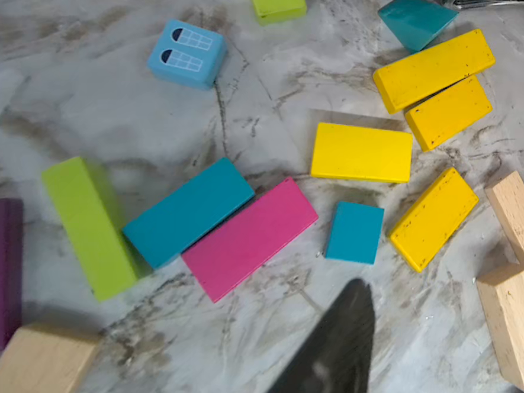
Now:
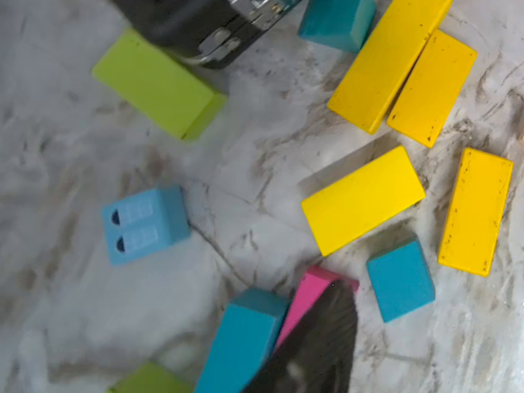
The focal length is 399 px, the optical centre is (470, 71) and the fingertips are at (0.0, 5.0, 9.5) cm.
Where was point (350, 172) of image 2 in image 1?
[364, 126]
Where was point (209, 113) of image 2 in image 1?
[288, 15]
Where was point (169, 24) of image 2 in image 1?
out of view
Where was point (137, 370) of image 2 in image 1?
[95, 163]
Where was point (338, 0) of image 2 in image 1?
[429, 11]
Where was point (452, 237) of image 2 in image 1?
[411, 224]
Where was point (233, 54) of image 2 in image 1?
out of view
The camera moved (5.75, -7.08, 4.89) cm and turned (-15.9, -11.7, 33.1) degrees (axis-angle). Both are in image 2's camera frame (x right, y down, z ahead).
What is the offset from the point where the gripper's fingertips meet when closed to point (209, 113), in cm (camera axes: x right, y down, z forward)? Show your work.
Same point in image 1: (288, 15)
Lens distortion: small
Corrected for the turn = (288, 15) rotated by (15.9, 11.7, -33.1) degrees = (339, -4)
Parallax in x = 339 - 209 = 130 px
Pixels from centre = 339 - 470 = -131 px
Depth = (focal length * move right - pixels from centre * move ahead) / parallax = (399 * 5.75 - (-131) * 4.89) / 130 = (2294.25 - (-640.59)) / 130 = 2934.84 / 130 = 22.6 cm
Right of the camera ≈ -14.8 cm
Down from the camera ≈ 2.2 cm
From the fingertips = (right, down, depth) - fingertips = (-14.8, 2.2, 22.6) - (0.0, 5.0, 9.5) = (-14.8, -2.8, 13.1) cm
Would the fingertips close on that exact spot? no
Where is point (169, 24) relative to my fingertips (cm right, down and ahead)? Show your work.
Same point in image 1: out of view, so can't triangulate
Depth ≈ 17.6 cm
Right of the camera = (x - centre x) * depth / focal length = (169 - 470) * 17.6 / 399 = -13.3 cm
Down from the camera = (y - centre y) * depth / focal length = (24 - 71) * 17.6 / 399 = -2.1 cm
From the fingertips = (right, down, depth) - fingertips = (-13.3, -2.1, 17.6) - (0.0, 5.0, 9.5) = (-13.3, -7.1, 8.1) cm
Would the fingertips close on that exact spot? no
